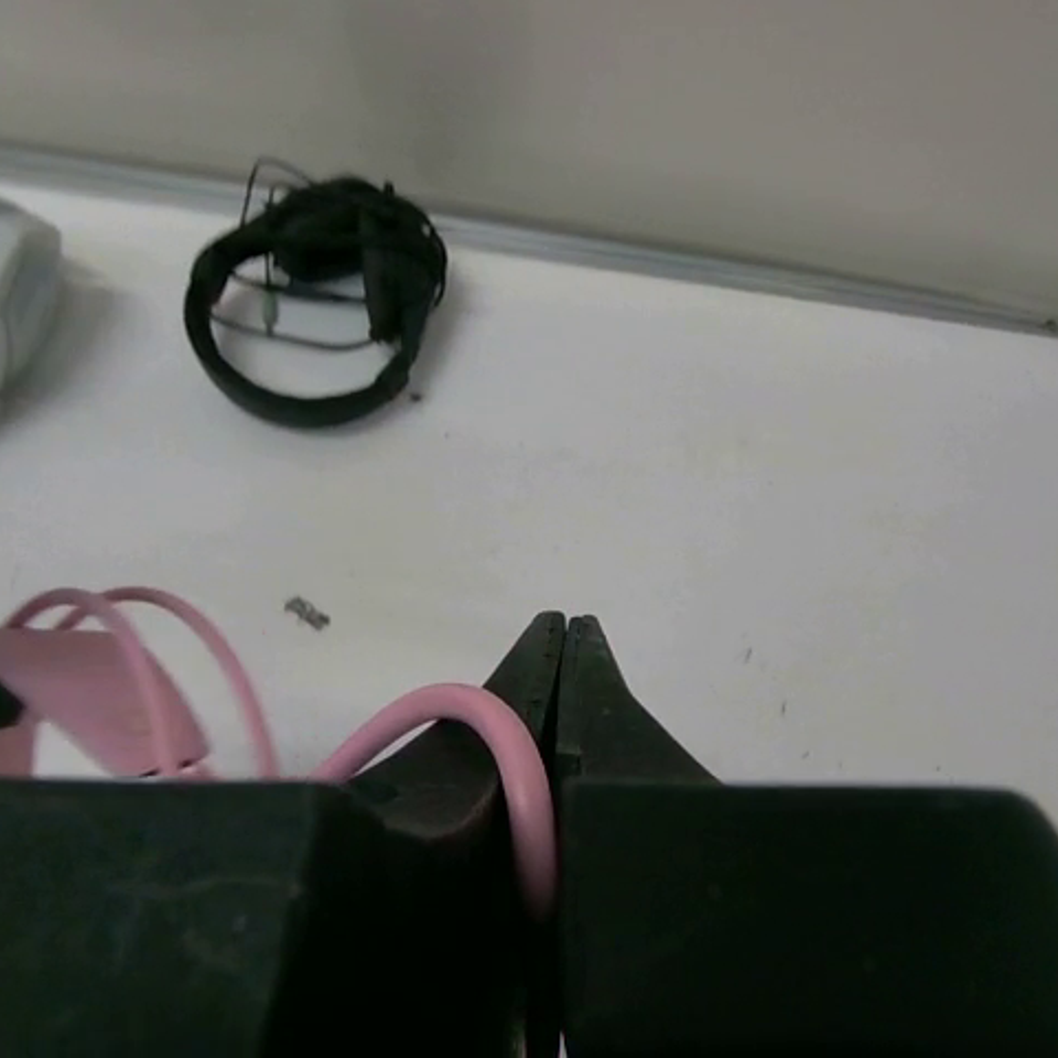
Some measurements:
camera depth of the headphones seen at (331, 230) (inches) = 22.9
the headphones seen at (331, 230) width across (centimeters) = 17.5
